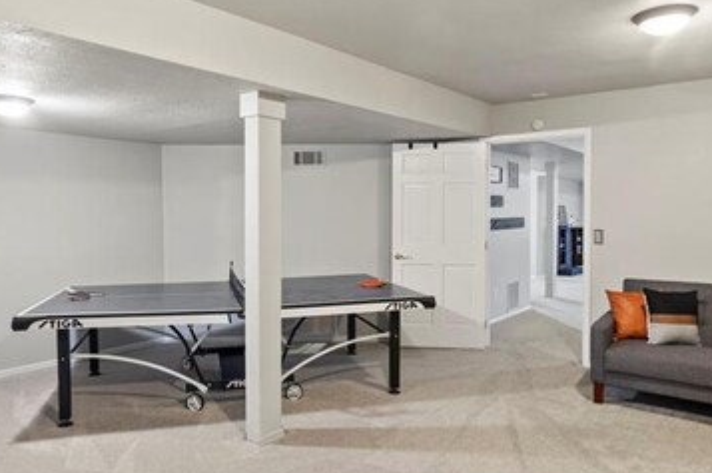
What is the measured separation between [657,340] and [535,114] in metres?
2.30

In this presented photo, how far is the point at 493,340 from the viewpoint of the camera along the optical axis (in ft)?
20.0

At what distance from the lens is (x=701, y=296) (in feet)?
14.0

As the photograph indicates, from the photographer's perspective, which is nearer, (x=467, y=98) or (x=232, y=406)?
(x=232, y=406)

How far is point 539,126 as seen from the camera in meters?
5.26

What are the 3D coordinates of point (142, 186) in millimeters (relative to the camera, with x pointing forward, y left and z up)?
(5926, 2275, 537)

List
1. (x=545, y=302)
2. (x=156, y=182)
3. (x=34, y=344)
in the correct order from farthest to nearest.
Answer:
1. (x=545, y=302)
2. (x=156, y=182)
3. (x=34, y=344)

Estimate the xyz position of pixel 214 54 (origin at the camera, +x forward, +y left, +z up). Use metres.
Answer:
(2.76, 0.71, 0.90)

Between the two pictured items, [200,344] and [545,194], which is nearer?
[200,344]

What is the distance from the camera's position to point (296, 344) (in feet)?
17.9

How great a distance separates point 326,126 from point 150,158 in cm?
231

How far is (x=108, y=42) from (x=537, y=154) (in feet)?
22.3

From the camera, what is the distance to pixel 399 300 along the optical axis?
4.18 metres

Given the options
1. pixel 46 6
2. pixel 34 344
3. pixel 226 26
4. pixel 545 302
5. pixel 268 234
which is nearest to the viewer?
pixel 46 6

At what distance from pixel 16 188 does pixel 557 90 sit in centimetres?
476

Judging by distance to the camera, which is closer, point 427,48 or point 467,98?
point 427,48

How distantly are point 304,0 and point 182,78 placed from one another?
771 mm

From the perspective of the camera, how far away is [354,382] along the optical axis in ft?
14.9

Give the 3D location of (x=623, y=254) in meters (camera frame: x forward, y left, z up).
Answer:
(4.88, -2.27, -0.15)

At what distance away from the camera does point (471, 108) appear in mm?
5239

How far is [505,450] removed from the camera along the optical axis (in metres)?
3.25

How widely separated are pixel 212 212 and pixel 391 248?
202 centimetres

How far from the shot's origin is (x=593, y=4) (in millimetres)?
2772
